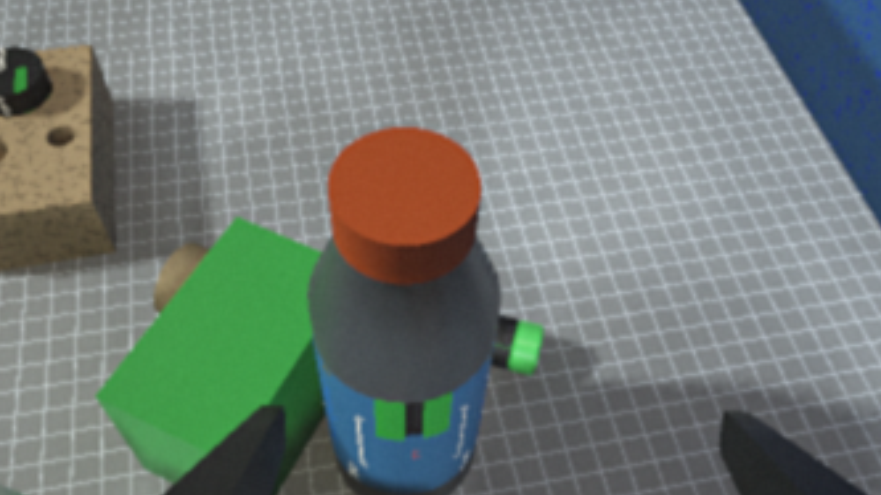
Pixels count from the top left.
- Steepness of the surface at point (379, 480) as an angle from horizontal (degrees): 90 deg
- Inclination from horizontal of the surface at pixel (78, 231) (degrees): 90 deg
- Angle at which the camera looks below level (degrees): 54 deg
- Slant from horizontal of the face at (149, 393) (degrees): 0 deg
